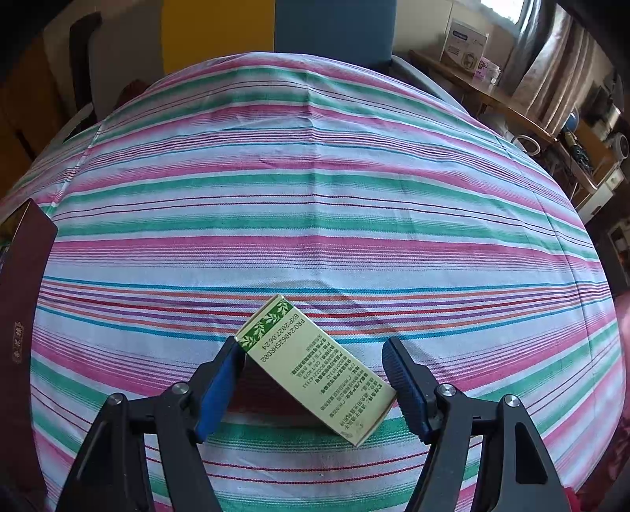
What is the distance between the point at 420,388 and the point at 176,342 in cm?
12.8

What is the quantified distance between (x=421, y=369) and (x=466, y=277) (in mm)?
103

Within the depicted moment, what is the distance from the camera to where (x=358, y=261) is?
155mm

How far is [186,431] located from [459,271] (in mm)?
187

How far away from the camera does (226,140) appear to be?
0.678ft

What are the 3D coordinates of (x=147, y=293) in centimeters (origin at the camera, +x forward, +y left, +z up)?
(13.3, 11.0, -1.2)

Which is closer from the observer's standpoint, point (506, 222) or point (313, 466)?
point (313, 466)

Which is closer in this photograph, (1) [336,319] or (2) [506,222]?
(1) [336,319]

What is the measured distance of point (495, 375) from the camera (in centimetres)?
12.2

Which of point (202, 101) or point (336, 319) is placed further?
point (202, 101)

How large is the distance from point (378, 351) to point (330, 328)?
0.101ft

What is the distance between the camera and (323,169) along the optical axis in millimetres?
192

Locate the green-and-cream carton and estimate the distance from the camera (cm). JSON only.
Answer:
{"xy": [315, 368], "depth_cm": 9.6}

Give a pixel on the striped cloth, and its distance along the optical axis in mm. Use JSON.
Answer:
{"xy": [315, 196], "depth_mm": 178}

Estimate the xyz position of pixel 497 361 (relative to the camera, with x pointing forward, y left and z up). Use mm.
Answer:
(127, -130, -61)

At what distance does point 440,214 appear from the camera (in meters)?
0.181

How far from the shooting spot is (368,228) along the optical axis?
16.8cm

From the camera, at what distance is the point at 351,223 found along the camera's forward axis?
0.169m

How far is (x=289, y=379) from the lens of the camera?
92 millimetres
